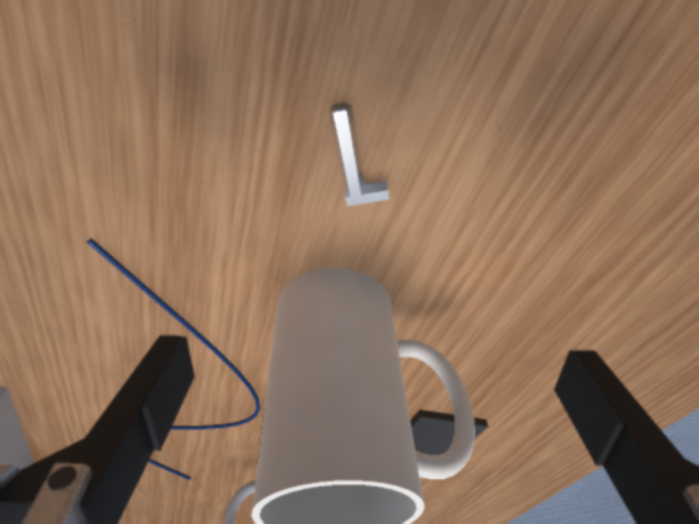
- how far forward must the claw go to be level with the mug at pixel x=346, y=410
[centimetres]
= 2.5
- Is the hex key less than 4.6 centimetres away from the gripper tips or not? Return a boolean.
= false
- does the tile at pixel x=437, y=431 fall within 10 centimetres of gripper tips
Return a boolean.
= false
